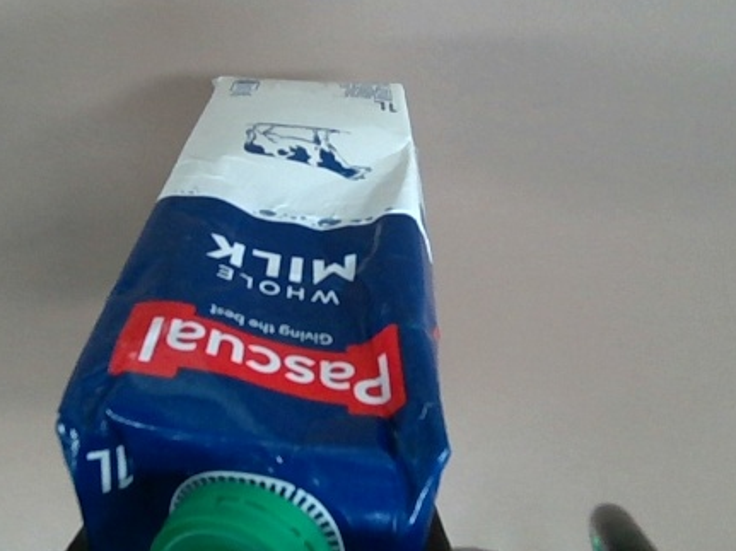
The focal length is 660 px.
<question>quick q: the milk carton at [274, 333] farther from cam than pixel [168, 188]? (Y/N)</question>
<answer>N</answer>
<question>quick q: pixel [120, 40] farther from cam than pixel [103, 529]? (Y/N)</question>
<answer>Y</answer>
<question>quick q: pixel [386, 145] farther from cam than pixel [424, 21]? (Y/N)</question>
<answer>N</answer>
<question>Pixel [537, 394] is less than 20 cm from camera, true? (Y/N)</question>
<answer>N</answer>
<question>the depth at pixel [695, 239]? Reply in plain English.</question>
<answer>Estimated at 44.3 cm.</answer>
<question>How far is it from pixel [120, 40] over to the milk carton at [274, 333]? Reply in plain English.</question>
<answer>About 28.9 cm, straight-line.</answer>
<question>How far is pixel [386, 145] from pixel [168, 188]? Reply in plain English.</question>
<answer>Somewhere around 7.3 cm.</answer>
